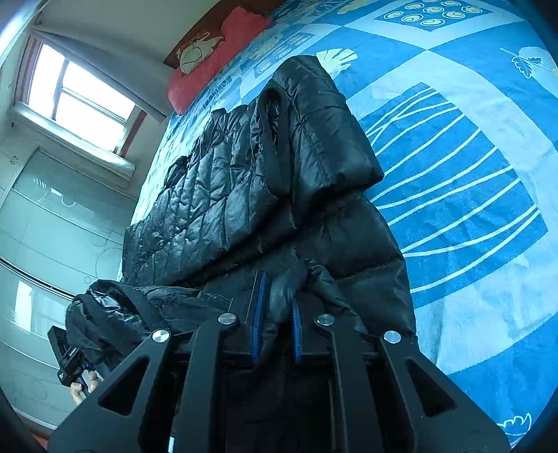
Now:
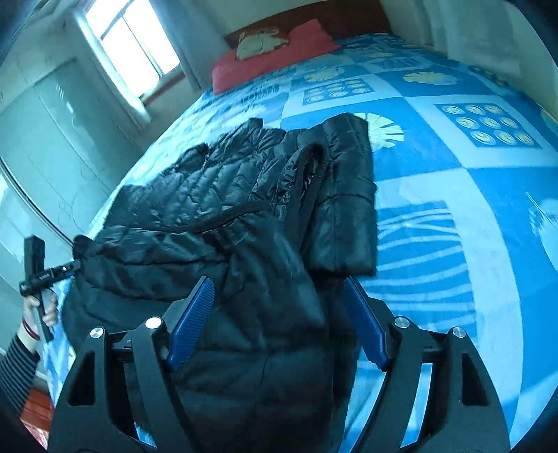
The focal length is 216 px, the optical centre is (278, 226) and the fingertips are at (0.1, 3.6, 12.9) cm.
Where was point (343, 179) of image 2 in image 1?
[305, 103]
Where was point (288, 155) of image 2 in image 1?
[251, 116]
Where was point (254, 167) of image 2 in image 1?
[226, 144]
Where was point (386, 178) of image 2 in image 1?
[356, 92]
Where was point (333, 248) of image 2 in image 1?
[320, 164]
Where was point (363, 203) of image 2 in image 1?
[335, 111]
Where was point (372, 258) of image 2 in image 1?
[368, 156]
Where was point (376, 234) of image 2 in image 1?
[366, 138]
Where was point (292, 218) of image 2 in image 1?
[271, 164]
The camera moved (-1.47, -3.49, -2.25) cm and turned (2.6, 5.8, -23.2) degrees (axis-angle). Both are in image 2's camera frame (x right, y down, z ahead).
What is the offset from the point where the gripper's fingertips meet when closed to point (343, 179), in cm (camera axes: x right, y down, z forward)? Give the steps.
Match in image 1: (305, 103)
Lens distortion: too large to triangulate
Estimated depth ≈ 17.8 cm
Right of the camera ≈ 5.6 cm
Down from the camera ≈ -4.0 cm
From the fingertips = (right, down, depth) - fingertips = (5.6, -4.0, 17.8) - (0.1, 3.6, 12.9) = (5.5, -7.6, 4.9) cm
If I closed now, would that point be between the fingertips? no
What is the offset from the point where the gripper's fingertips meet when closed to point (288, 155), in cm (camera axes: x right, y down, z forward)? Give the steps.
Match in image 1: (251, 116)
Lens distortion: too large to triangulate
Estimated depth ≈ 26.0 cm
Right of the camera ≈ 1.2 cm
Down from the camera ≈ -8.8 cm
From the fingertips = (right, down, depth) - fingertips = (1.2, -8.8, 26.0) - (0.1, 3.6, 12.9) = (1.1, -12.4, 13.1) cm
If I closed now, would that point be between the fingertips? no
